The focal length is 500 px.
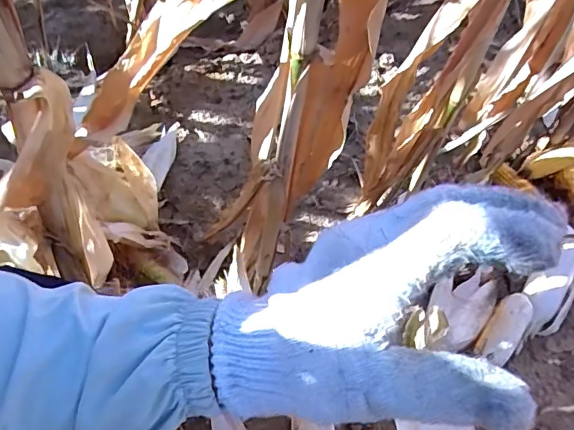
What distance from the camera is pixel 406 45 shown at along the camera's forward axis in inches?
26.78

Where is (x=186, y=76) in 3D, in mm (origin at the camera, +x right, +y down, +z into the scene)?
(-229, -315, 1120)

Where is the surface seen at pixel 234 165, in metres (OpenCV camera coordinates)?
(-0.114, -0.107, 1.068)

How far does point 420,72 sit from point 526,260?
51.1 centimetres

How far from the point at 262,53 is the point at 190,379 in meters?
1.025

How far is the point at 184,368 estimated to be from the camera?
0.241m

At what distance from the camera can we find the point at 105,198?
2.653 ft

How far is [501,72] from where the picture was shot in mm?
1059

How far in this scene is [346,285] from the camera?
0.724 feet

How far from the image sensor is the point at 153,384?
0.786 ft

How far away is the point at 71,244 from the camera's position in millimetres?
455

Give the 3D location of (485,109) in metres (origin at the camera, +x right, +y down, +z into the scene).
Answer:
(0.435, -0.233, 1.115)

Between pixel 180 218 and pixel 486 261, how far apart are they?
0.850 meters

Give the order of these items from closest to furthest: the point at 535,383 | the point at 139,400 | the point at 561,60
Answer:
the point at 139,400 < the point at 561,60 < the point at 535,383

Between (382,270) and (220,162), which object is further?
(220,162)

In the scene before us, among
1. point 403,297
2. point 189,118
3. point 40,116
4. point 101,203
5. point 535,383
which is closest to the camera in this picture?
point 403,297

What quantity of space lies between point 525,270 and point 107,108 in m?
0.567

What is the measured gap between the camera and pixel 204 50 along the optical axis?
105.8cm

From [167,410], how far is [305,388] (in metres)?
0.077

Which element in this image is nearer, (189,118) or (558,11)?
(558,11)

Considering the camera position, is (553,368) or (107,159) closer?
(107,159)

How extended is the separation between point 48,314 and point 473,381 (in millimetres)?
209

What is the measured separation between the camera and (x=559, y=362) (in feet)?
3.340
